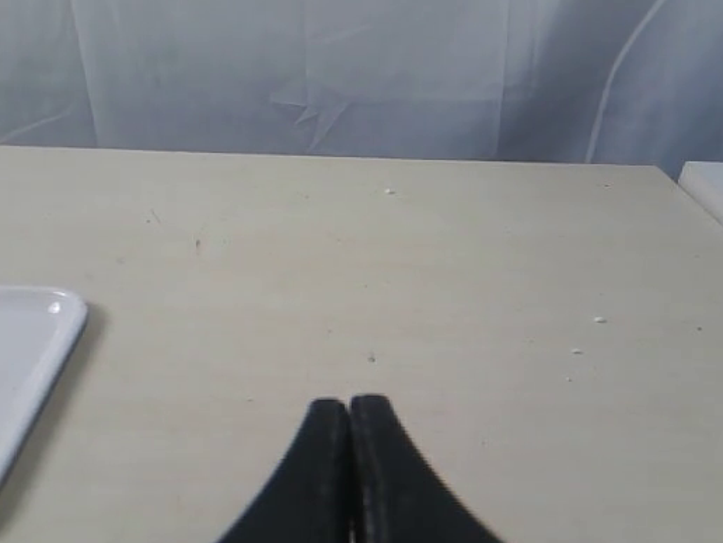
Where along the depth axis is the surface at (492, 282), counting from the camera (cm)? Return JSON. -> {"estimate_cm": 50.0}
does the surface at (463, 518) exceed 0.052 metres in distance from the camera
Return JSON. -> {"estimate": true}
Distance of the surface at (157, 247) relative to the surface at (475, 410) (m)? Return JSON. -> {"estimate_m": 0.267}
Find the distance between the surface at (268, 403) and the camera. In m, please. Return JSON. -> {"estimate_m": 0.380}
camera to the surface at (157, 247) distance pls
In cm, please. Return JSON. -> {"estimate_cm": 51.3}
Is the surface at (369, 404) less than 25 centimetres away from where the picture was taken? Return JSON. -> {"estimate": true}
